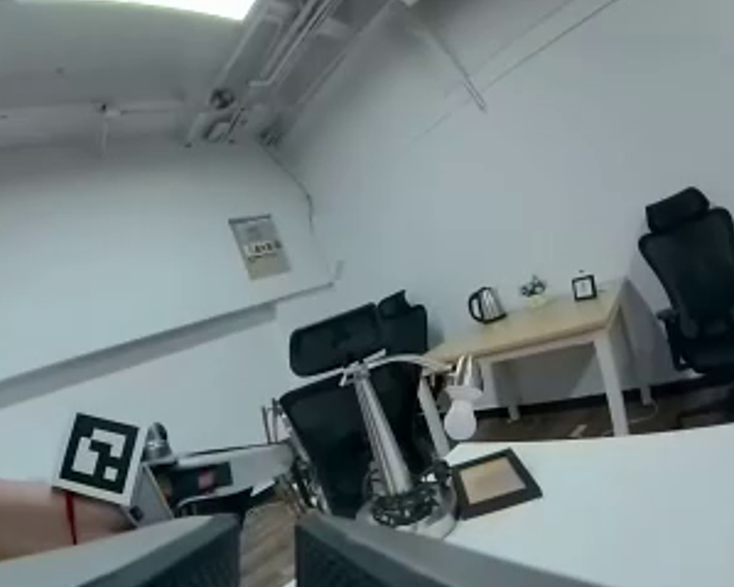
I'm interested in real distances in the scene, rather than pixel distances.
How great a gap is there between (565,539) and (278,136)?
3667 mm

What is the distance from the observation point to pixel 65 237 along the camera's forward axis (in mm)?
1927

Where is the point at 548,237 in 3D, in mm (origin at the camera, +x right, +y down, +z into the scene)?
(1110, -349, 2300)

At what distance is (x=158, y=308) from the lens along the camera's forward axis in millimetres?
2279

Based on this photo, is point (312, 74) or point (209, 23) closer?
point (209, 23)

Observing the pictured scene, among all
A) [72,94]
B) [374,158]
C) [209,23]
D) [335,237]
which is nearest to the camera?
[72,94]

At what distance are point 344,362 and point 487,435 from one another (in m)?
1.785

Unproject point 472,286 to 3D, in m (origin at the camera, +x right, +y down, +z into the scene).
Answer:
(0.729, -0.055, 2.654)

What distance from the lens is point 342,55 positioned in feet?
8.985

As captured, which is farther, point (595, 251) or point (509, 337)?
point (595, 251)

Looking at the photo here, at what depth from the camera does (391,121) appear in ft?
9.080

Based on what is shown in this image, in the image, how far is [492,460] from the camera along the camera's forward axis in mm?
598

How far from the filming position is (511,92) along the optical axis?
7.355 ft

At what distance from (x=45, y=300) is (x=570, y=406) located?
11.449 feet

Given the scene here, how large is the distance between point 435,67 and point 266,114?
151.1cm

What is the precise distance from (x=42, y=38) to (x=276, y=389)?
2.923 meters

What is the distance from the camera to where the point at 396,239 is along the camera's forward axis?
116.82 inches

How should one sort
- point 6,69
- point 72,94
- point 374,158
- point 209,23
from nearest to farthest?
point 6,69
point 72,94
point 209,23
point 374,158

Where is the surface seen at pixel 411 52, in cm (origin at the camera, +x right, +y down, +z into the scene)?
(38.8, -170.6, 254.0)

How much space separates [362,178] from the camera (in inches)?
119.90

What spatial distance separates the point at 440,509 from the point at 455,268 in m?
2.343

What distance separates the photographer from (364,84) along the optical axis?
2.820 meters

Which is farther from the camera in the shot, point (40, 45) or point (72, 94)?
point (72, 94)
